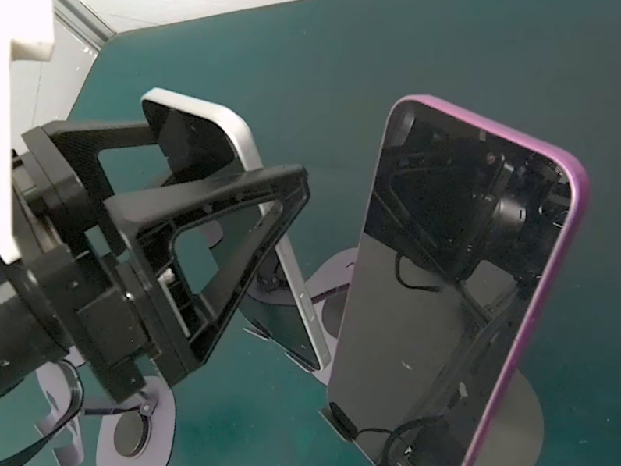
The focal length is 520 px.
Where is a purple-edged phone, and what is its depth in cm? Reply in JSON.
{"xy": [477, 194], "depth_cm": 16.3}
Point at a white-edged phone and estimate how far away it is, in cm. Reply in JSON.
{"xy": [207, 126], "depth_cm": 19.7}
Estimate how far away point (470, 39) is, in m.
0.373
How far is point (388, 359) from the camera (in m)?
0.211
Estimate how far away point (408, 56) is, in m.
0.401
